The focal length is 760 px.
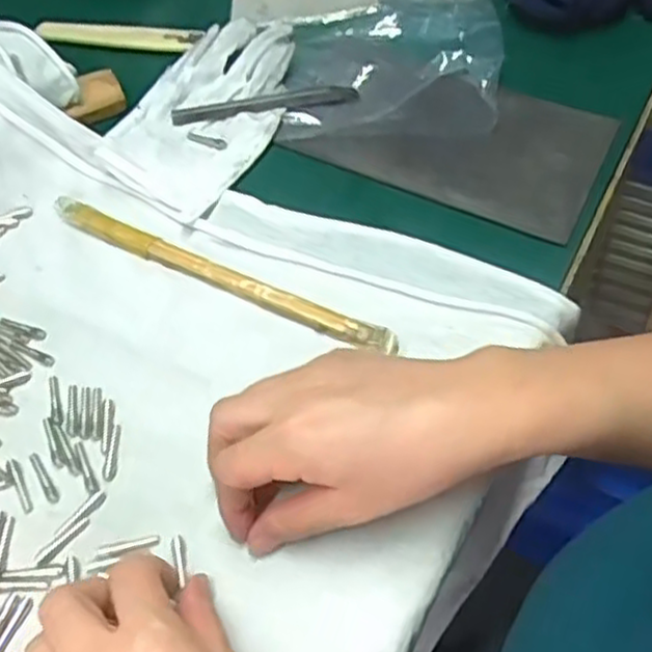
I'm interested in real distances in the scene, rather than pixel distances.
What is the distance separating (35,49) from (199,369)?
242 millimetres

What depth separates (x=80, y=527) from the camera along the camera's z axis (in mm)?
366

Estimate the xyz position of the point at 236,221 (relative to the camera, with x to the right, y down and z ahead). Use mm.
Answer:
(-54, -63, 459)

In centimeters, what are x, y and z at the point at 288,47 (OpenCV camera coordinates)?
(-2.6, -18.9, 51.8)

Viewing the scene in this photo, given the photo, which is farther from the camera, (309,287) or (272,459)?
(309,287)

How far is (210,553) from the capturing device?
0.35 meters

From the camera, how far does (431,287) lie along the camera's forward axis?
0.43 m

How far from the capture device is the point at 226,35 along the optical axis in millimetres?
536

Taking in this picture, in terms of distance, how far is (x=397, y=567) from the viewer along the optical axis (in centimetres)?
35.2

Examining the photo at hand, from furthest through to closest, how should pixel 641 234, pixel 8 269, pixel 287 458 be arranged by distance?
pixel 641 234, pixel 8 269, pixel 287 458

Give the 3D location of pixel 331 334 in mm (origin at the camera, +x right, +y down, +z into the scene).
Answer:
(3, 5, 417)

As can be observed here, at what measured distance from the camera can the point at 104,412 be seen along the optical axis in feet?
1.30

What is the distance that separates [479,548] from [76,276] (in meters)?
0.29

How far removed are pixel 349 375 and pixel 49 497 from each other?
0.17 metres

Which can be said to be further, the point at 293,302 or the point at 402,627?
the point at 293,302

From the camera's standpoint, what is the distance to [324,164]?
1.601 ft

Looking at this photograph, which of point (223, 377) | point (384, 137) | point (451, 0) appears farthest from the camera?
point (451, 0)

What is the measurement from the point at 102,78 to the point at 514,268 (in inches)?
11.90

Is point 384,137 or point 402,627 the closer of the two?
point 402,627

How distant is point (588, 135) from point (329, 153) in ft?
0.53

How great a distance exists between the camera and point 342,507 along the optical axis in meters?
0.33

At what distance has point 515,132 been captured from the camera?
0.49 metres
